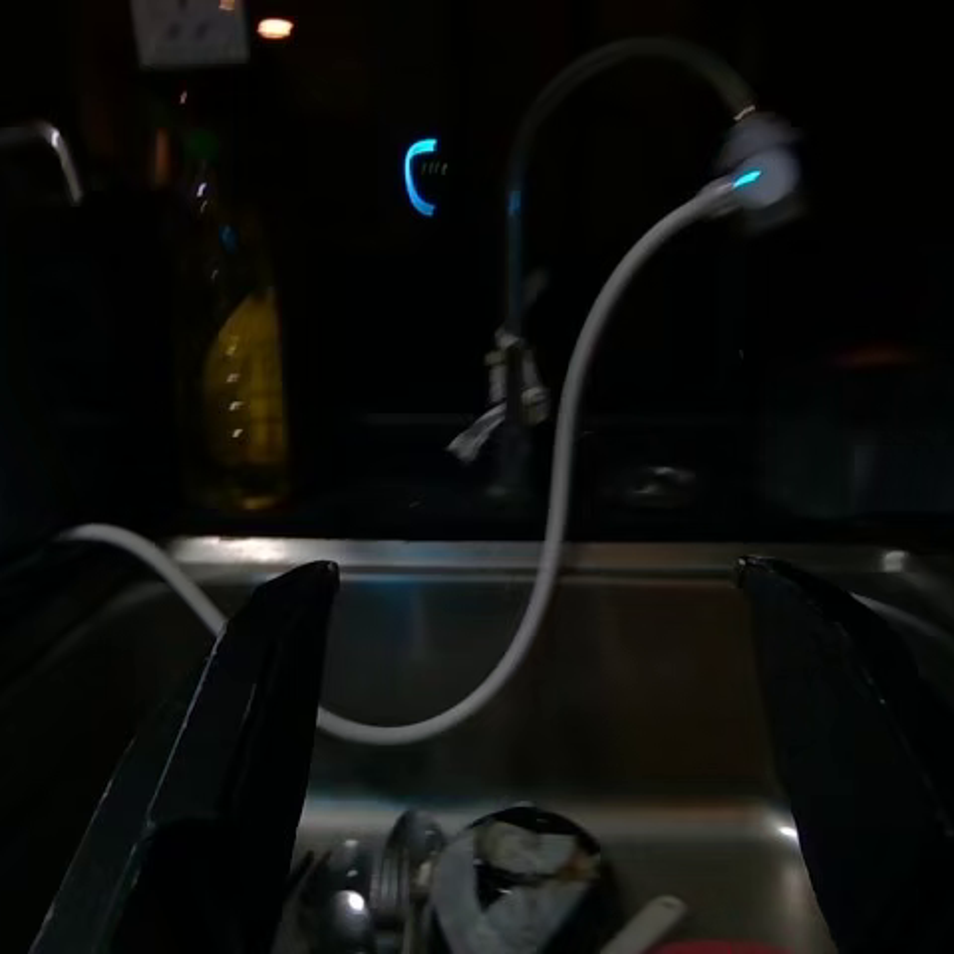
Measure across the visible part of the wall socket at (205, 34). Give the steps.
Physical size ≈ 8.0 cm
Edge pixels: (136, 34), (247, 34)
Apparent size = 247 − 136 = 111 px
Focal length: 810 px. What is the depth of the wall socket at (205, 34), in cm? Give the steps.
Depth = focal length × physical size ÷ apparent size = 810 × 8.0 ÷ 111 = 58.4 cm
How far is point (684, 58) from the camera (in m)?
0.448
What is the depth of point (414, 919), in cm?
49.1
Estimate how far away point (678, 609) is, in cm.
53.2
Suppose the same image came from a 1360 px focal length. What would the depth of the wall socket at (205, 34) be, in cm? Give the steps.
Depth = focal length × physical size ÷ apparent size = 1360 × 8.0 ÷ 111 = 98.0 cm
